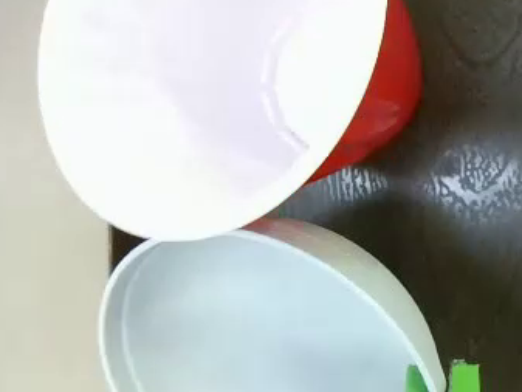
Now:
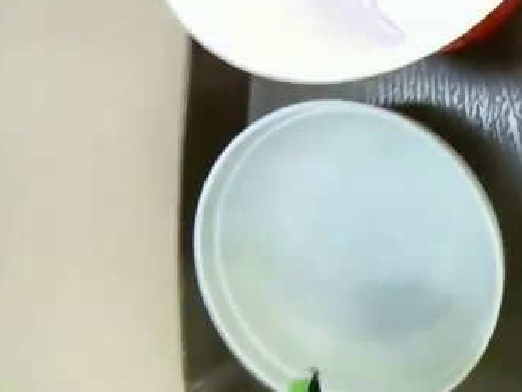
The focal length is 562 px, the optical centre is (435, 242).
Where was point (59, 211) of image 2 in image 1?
[14, 313]
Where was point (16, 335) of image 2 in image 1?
out of view
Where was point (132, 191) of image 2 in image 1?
[76, 297]
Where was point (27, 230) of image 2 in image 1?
out of view
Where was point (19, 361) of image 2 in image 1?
out of view
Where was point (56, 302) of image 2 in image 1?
out of view
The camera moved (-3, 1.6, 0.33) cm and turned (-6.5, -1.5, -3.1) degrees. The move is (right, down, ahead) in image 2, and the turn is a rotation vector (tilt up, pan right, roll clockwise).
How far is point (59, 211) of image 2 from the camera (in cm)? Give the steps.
Match in image 1: (14, 313)
Lens distortion: too large to triangulate
Depth by eye: about 28.3 cm
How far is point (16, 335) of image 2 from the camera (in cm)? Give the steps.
Match in image 1: out of view, so can't triangulate
Depth by eye: about 32.6 cm
